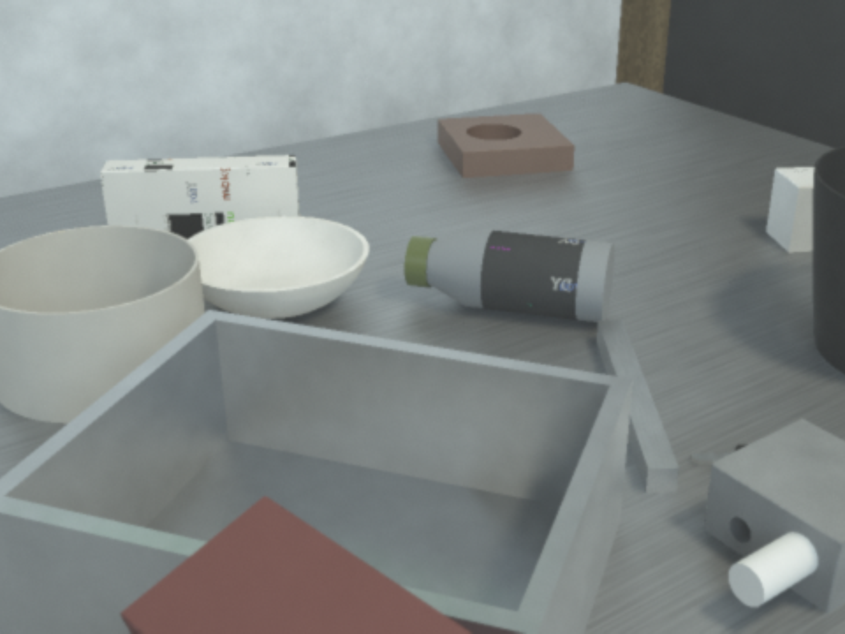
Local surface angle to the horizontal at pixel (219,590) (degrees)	14
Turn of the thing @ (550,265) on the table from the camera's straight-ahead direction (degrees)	73
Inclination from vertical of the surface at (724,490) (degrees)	0
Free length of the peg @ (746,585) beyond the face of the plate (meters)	0.031
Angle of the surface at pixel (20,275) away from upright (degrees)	0
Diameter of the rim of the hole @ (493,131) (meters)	0.046
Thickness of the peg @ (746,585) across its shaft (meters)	0.017
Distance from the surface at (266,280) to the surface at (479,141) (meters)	0.266
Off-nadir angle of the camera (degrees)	63
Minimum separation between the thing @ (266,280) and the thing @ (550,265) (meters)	0.022
